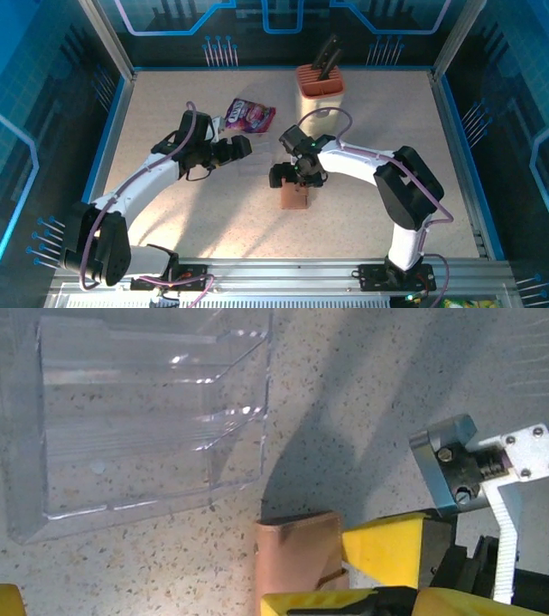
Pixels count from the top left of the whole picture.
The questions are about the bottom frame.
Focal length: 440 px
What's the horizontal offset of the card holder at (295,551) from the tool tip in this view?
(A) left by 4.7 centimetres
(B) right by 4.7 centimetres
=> (B)
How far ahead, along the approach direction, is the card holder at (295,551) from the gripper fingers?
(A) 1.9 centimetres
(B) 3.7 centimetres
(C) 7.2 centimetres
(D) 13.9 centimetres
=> (D)
